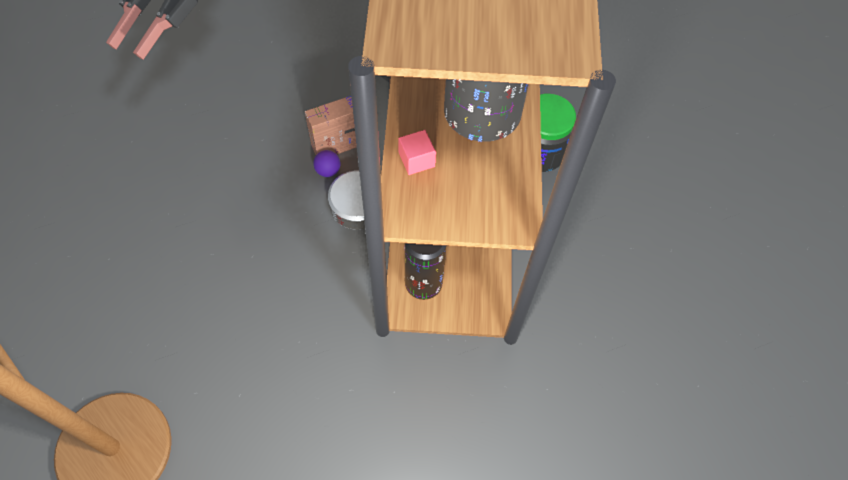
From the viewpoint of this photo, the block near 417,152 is 783 mm away.
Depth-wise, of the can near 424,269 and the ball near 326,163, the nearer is the can.
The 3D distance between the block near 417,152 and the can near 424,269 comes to 199 mm.
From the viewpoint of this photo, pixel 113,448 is 901 mm away.
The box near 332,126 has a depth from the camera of 1080 mm.
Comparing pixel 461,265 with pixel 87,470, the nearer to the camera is pixel 87,470.
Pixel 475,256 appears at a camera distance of 1058 mm.
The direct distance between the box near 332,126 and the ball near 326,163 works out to 55 mm.
